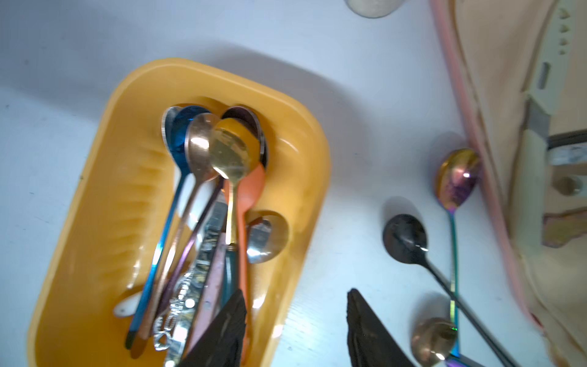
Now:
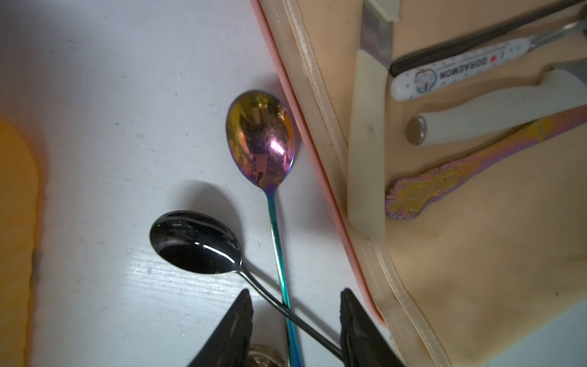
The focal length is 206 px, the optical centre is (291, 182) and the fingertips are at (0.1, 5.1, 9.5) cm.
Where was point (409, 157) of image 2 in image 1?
[557, 203]
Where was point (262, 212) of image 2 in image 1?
[443, 226]
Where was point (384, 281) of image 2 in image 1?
[531, 291]
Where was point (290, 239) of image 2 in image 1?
[460, 248]
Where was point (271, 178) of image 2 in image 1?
[453, 203]
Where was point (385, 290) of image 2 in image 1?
[532, 298]
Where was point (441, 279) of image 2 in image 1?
[580, 298]
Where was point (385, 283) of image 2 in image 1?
[531, 292]
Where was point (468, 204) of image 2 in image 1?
out of view
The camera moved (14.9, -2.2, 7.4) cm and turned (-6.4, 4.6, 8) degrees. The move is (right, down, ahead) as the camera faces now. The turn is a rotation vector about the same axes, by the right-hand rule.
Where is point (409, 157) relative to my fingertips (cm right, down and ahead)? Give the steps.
Same point in image 1: (557, 203)
Lens distortion: small
With the camera's turn undone = (557, 203) rotated by (6.4, -4.6, -8) degrees = (517, 146)
Shift in x = 517 − 409 = 108 px
Pixels from centre = 517 − 291 = 226 px
Depth = (focal length × move right − pixels from centre × move ahead) ÷ shift = (206 × 14.9 − 226 × 7.4) ÷ 108 = (3069.4 − 1672.4) ÷ 108 = 1397 ÷ 108 = 12.9 cm
Right of the camera ≈ 7.3 cm
Down from the camera ≈ -1.4 cm
From the fingertips = (right, down, depth) − fingertips = (7.3, -1.4, 12.9) − (0.1, 5.1, 9.5) = (7.2, -6.5, 3.4) cm
Would the fingertips close on that exact spot? no
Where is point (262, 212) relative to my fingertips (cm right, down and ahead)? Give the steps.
Same point in image 1: (443, 226)
Lens distortion: small
With the camera's turn undone = (443, 226) rotated by (6.4, -4.6, -8) degrees = (420, 182)
Shift in x = 420 − 262 = 158 px
Pixels from centre = 420 − 291 = 129 px
Depth = (focal length × move right − pixels from centre × move ahead) ÷ shift = (206 × 14.9 − 129 × 7.4) ÷ 158 = (3069.4 − 954.6) ÷ 158 = 2114.8 ÷ 158 = 13.4 cm
Right of the camera ≈ -1.9 cm
Down from the camera ≈ 1.8 cm
From the fingertips = (right, down, depth) − fingertips = (-1.9, 1.8, 13.4) − (0.1, 5.1, 9.5) = (-2.0, -3.3, 3.9) cm
Would the fingertips close on that exact spot? no
